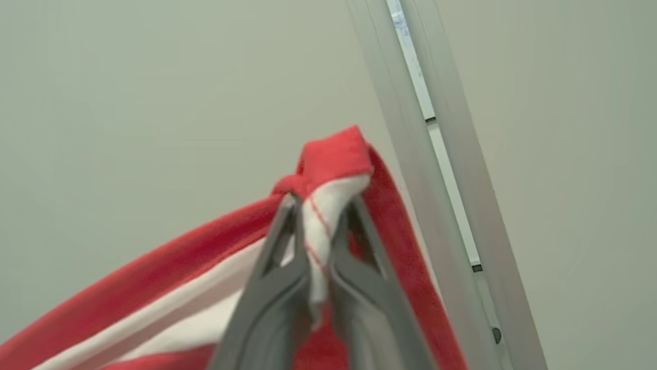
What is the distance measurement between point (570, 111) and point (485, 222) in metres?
0.13

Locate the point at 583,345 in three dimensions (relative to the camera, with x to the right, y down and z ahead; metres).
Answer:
(0.248, 0.156, 0.491)

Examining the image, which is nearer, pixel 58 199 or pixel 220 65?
pixel 220 65

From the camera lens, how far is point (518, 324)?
50.8cm

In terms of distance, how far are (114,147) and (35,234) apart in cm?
18.7

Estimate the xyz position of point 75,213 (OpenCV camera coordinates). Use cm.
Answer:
(-33.0, 3.7, 62.4)

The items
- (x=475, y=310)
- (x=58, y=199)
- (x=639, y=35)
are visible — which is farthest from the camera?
(x=58, y=199)

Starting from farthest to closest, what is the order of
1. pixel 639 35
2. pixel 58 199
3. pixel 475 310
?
pixel 58 199 > pixel 475 310 > pixel 639 35

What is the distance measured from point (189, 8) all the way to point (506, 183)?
389mm

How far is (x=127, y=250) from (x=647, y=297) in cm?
56.3

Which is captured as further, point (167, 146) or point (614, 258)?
point (167, 146)

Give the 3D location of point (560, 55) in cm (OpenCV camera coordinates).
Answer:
(21.6, -12.1, 46.0)

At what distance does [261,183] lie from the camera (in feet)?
1.76

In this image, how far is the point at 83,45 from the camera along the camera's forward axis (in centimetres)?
58.7

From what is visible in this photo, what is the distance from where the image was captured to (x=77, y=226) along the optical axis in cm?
62.6

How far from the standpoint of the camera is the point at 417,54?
1.589ft

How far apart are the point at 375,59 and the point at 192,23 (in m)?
0.21

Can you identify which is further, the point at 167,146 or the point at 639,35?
the point at 167,146

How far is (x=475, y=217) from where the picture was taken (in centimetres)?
50.4

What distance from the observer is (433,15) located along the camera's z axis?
1.560 feet

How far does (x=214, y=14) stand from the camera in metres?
0.53

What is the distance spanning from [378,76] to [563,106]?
0.18 metres

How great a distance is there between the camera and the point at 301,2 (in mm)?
499
